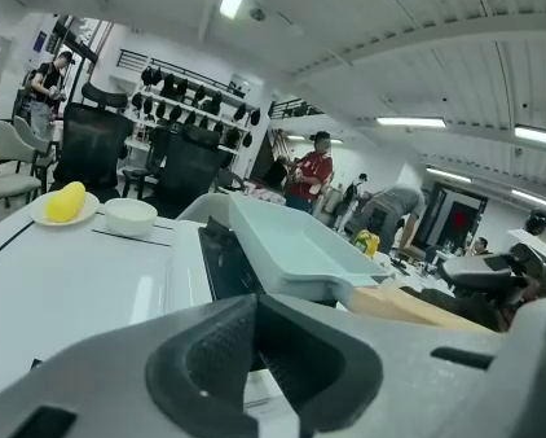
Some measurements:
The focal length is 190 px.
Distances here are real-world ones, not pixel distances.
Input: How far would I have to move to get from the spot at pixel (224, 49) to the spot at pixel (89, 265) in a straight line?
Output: 4.15 metres
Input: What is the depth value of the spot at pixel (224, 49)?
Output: 2.79 metres
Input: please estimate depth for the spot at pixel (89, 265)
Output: 0.20 metres
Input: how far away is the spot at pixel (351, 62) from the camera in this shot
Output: 2.13 metres
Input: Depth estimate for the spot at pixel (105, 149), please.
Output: 1.06 metres
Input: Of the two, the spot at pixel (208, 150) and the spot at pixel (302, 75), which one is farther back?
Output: the spot at pixel (302, 75)
